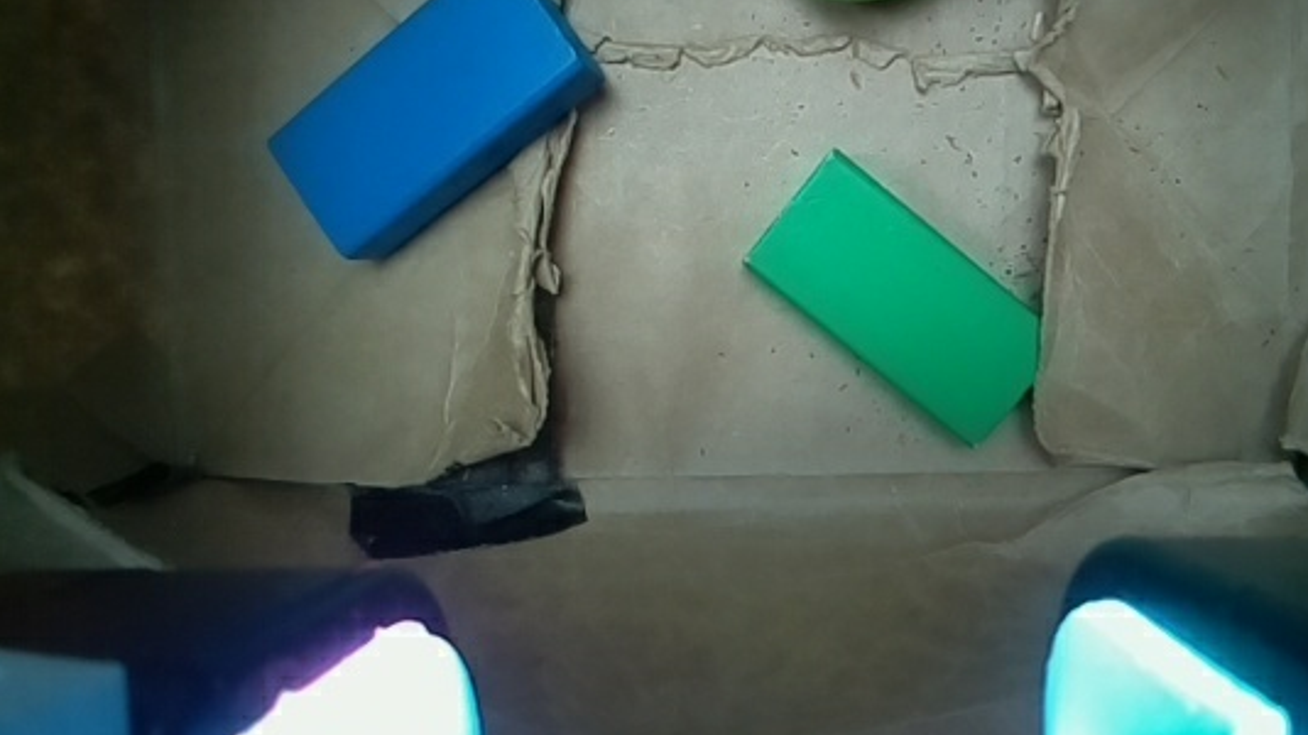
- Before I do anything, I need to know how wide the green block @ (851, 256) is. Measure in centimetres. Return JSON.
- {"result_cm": 3.0}
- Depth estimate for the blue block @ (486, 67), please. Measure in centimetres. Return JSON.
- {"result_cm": 15.9}
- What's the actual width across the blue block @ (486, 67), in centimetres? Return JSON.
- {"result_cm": 3.4}
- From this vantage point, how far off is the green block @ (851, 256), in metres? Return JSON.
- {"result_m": 0.168}
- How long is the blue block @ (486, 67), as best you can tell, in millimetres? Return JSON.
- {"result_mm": 66}
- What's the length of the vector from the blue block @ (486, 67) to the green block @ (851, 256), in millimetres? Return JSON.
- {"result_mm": 82}
